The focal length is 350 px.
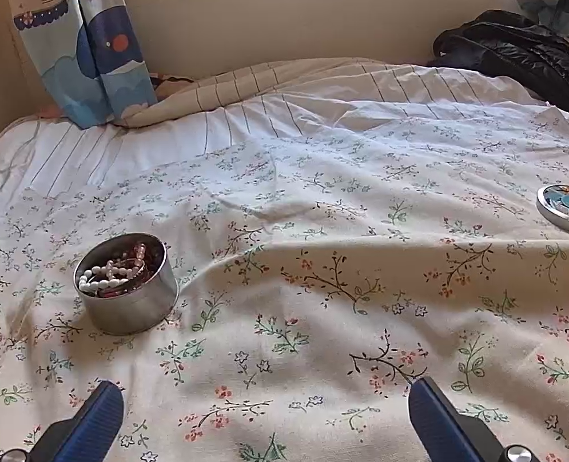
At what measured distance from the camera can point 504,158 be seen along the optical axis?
444 mm

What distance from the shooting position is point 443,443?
77 millimetres

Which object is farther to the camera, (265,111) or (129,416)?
(265,111)

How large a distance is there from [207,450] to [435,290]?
0.200 m

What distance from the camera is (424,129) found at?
555mm

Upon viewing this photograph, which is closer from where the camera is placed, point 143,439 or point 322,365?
point 143,439

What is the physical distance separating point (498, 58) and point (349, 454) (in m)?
0.936

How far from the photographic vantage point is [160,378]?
0.232m

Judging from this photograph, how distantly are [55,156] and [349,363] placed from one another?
856mm

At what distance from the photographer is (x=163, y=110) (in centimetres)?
92.8

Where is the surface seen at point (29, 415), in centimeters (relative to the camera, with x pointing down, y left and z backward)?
(14.6, 21.5, -20.6)

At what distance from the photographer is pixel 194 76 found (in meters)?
1.077

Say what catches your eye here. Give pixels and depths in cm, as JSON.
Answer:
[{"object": "tin", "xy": [127, 283], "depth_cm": 29.4}]

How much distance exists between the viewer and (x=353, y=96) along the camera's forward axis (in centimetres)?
76.7

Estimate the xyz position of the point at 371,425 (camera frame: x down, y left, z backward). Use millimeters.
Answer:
(100, -48, -160)

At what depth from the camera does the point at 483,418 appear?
160 millimetres

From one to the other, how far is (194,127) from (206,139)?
0.111 m

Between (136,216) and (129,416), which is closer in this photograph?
(129,416)
